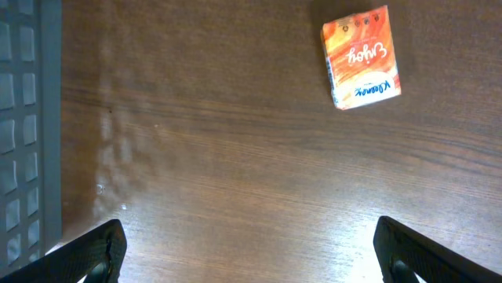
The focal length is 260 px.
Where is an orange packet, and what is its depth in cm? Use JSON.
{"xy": [356, 35], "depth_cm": 21.0}
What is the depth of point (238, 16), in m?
0.240
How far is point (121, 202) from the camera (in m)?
0.298
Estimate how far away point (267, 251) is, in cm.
30.0
